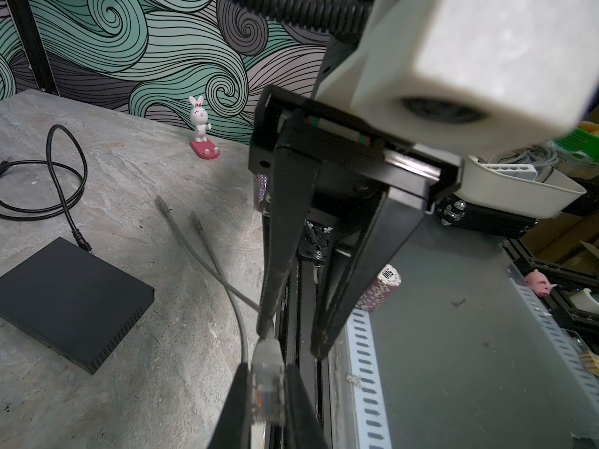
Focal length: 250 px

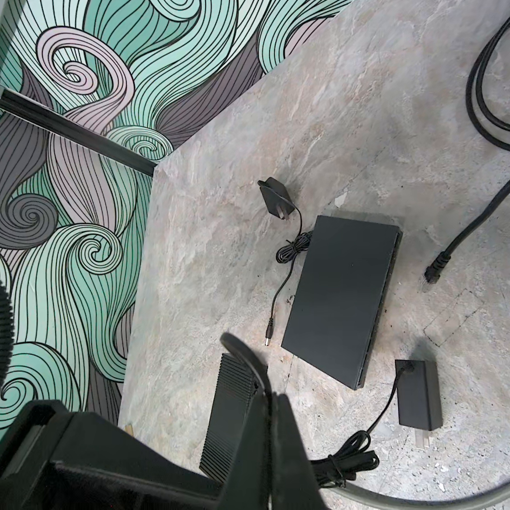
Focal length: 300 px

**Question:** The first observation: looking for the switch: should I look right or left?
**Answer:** Left

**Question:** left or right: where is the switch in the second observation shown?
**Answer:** Right

